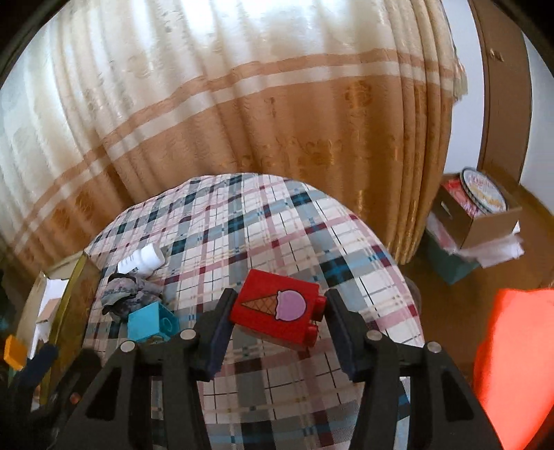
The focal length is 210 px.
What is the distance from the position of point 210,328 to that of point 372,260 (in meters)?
0.133

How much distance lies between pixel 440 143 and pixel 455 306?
60.0 centimetres

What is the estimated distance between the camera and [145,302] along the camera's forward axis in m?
0.166

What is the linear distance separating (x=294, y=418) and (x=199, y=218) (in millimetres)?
257

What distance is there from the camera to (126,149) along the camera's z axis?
349mm

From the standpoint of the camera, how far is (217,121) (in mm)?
337

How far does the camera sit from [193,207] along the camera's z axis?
0.302 m

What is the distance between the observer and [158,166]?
15.06 inches

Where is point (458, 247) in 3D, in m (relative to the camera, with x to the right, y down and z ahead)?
(0.601, 0.029, 0.525)

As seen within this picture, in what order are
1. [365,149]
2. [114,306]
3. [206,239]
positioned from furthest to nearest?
[365,149], [206,239], [114,306]

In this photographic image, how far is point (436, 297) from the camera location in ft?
2.097

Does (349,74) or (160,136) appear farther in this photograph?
(349,74)

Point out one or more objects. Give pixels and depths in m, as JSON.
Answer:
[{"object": "orange-and-cream curtain", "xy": [242, 104], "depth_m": 0.353}, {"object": "round desk", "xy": [263, 222], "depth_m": 0.235}]

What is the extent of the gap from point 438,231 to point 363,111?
0.492m

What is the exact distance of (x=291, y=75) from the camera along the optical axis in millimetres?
367

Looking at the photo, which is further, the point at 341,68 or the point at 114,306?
the point at 341,68

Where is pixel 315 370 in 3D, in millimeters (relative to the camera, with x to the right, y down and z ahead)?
(22, 82, 114)

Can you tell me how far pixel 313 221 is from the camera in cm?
21.3
